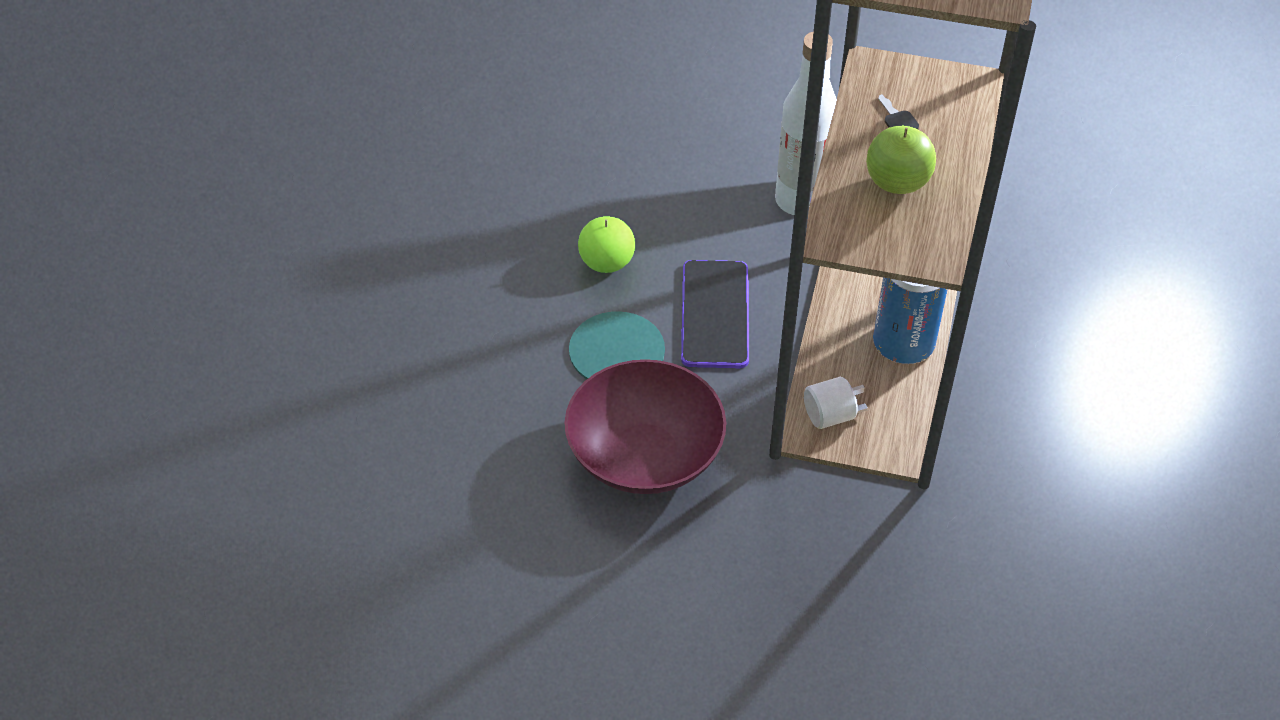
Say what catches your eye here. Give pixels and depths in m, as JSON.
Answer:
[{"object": "charger", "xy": [832, 402], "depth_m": 1.727}, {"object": "phone", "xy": [715, 314], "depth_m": 1.850}]

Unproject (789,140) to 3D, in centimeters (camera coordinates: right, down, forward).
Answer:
(16.2, -23.8, 187.6)

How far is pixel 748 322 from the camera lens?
6.054 feet

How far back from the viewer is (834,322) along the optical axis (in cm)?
184.5

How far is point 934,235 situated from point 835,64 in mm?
639

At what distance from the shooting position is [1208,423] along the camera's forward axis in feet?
5.810

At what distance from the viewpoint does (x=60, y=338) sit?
183.7 centimetres

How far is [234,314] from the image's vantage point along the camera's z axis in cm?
185.9

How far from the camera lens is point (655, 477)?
1.720 metres

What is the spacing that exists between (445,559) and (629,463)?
209mm

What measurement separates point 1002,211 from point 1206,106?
12.60 inches

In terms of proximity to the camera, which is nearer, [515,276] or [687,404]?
[687,404]

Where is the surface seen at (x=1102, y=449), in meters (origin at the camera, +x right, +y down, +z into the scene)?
(0.468, 0.091, 1.750)

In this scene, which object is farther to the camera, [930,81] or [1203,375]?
[1203,375]

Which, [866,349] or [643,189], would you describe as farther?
[643,189]

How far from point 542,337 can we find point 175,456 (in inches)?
15.60

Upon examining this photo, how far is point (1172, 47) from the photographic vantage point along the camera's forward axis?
213.9 cm

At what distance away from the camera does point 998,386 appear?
1.800 m
